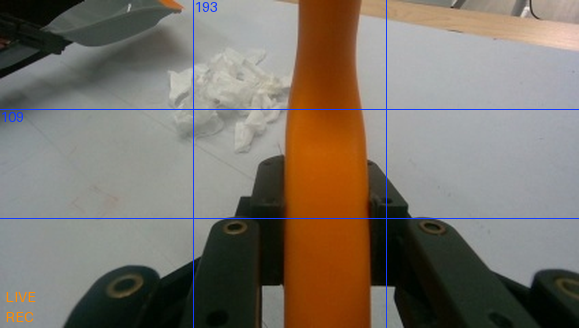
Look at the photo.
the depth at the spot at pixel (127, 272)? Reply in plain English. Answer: I'd say 6.0 centimeters.
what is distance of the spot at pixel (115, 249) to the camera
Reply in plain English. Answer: Somewhere near 23.8 centimeters.
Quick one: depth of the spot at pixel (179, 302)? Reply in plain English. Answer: The camera is 6.4 centimeters from the spot at pixel (179, 302).
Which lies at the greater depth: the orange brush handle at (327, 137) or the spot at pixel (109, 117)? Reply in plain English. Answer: The farther one is the spot at pixel (109, 117).
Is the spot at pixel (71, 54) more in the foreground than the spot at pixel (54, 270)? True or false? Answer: False.
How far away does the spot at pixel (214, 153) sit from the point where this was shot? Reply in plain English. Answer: Close to 29.0 centimeters.
